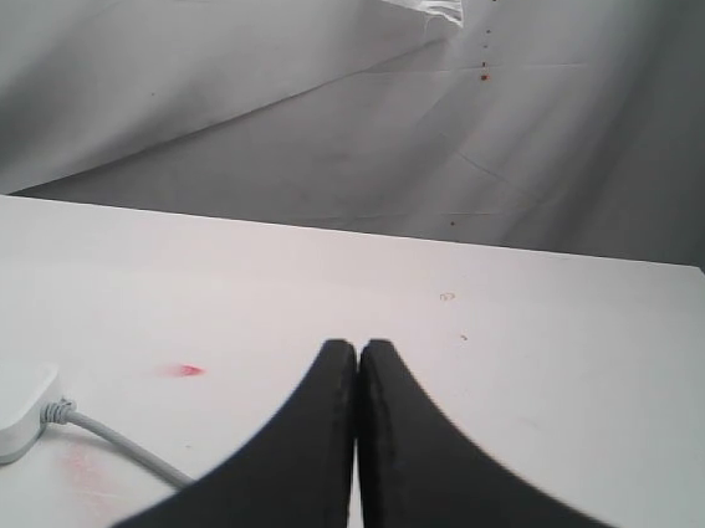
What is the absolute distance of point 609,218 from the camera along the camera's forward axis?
1.093 meters

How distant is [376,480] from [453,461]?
0.038 ft

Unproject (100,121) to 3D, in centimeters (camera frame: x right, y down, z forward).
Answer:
(-42.8, -24.3, 103.5)

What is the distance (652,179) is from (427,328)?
0.709 m

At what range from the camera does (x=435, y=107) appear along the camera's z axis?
1.006 metres

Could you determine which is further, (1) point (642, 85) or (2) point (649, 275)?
(1) point (642, 85)

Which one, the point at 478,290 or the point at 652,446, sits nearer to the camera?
the point at 652,446

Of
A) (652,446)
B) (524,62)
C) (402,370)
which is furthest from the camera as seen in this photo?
(524,62)

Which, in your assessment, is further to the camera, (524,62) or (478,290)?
(524,62)

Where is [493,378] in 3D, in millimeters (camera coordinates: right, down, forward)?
(112, 91, 493)

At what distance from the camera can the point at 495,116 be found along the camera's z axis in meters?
1.011

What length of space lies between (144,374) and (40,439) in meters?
0.086

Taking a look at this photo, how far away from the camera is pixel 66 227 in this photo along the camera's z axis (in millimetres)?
690

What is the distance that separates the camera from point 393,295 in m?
0.603

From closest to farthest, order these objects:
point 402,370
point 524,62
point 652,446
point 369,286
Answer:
point 402,370
point 652,446
point 369,286
point 524,62

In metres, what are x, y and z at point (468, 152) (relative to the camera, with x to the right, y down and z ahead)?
(0.197, -0.191, 1.039)

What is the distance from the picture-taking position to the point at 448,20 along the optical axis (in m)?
0.899

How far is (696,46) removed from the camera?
96.2 cm

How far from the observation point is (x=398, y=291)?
0.609 meters

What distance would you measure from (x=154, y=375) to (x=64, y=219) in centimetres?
33.3

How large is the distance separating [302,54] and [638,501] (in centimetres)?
79.9

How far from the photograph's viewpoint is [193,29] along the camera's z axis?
960 millimetres

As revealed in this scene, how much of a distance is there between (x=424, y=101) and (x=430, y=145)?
0.077 metres
